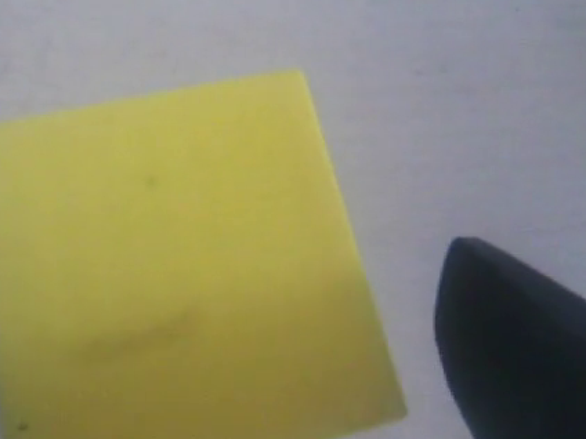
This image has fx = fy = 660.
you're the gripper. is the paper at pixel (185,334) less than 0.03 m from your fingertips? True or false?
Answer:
true
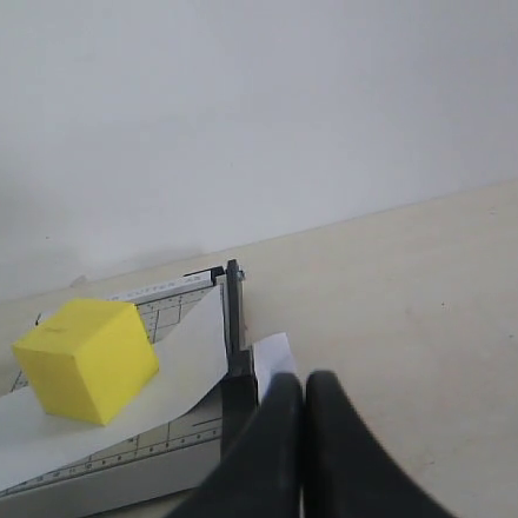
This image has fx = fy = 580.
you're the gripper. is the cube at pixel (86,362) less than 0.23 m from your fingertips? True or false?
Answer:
false
